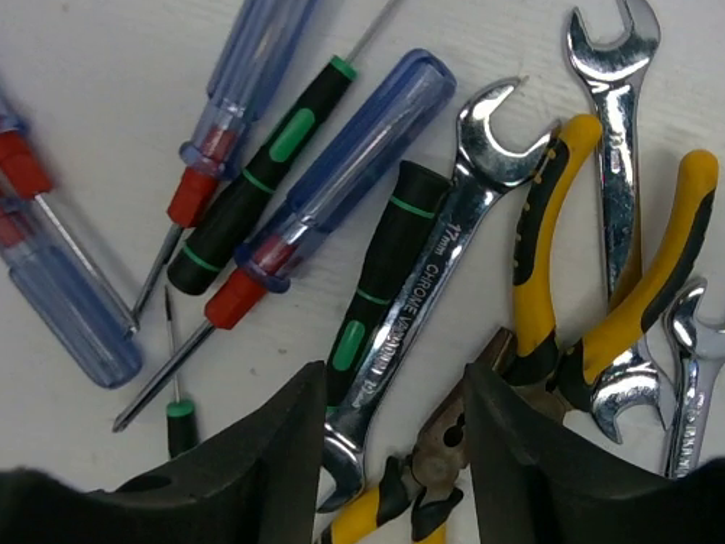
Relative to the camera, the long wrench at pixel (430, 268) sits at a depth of 20.5 centimetres.
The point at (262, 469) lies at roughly 8.4 centimetres from the camera.
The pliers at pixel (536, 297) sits 19.3 centimetres from the camera.
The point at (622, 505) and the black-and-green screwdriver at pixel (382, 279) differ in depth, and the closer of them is the point at (622, 505).
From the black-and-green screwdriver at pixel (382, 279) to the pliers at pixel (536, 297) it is 5.4 centimetres.
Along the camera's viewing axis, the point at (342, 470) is 22.9 centimetres out.
